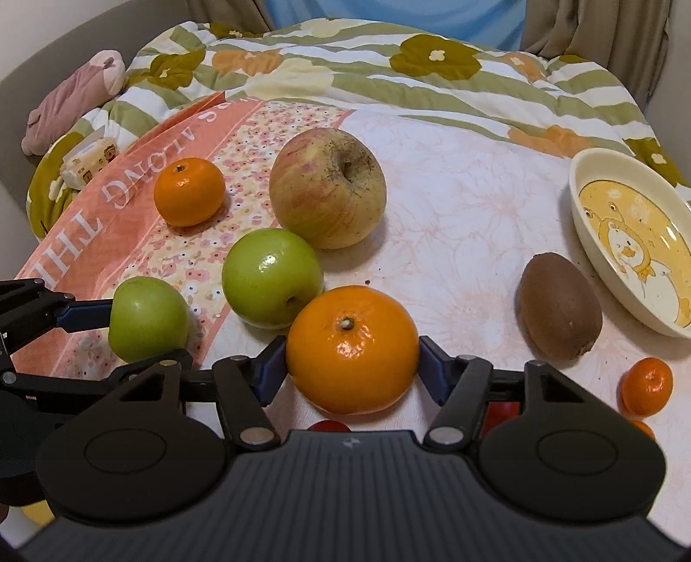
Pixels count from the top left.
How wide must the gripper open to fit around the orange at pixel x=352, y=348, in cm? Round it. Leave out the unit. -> 5
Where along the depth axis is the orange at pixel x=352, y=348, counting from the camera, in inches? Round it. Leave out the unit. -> 5
